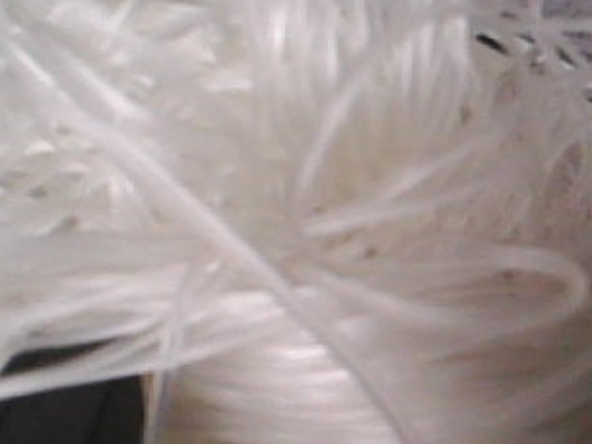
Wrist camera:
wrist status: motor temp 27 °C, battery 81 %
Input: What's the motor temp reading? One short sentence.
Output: The motor temp is 27 °C.
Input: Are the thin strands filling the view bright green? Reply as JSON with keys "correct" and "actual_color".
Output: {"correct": false, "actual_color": "whitish"}
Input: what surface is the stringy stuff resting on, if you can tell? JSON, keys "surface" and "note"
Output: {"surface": null, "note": "close-up, the strands fill most of the frame and no supporting surface can be made out"}
Input: What depth would a depth sensor at the camera report for the surface at column 447, row 425, in inches? Reply in plain English.
Output: The surface at column 447, row 425 appears at a camera distance of 4.6 inches.
Input: Next, the distance between the vermicelli at pixel column 313, row 260 and the surface at column 546, row 216. (in inches) Reply in plain English.
Output: Straight-line distance, the vermicelli at pixel column 313, row 260 to the surface at column 546, row 216: 1.5 inches.
Input: Not the pixel distance, the real one: how far is the surface at column 131, row 400 from the surface at column 486, row 181, in inches? Reply in plain English.
Output: distance from the surface at column 131, row 400 to the surface at column 486, row 181 is roughly 2.2 inches
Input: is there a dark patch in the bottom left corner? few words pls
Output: Yes, there is.
